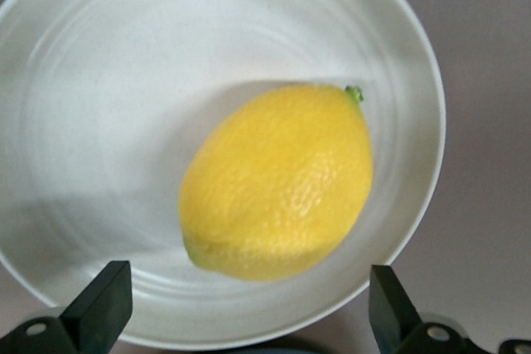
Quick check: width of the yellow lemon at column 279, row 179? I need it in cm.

7.5 cm.

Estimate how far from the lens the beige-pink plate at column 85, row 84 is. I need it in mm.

164 mm.

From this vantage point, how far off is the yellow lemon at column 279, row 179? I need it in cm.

14.3 cm.

